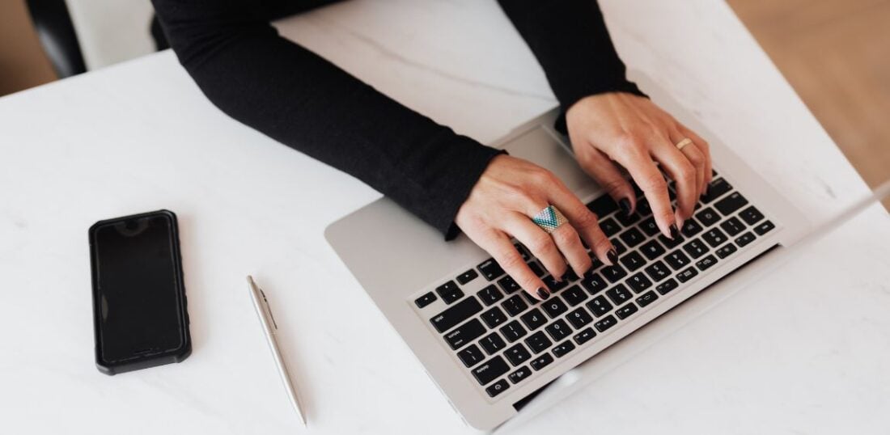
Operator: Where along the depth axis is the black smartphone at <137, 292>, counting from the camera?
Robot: 0.976 metres
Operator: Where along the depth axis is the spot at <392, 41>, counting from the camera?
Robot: 1.153 metres
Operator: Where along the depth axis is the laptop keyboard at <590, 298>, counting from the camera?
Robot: 0.991 metres
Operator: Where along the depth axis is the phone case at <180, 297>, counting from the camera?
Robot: 0.978 metres
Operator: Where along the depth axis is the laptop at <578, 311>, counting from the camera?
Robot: 0.983 metres
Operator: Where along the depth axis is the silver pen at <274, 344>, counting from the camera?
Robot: 0.964 metres
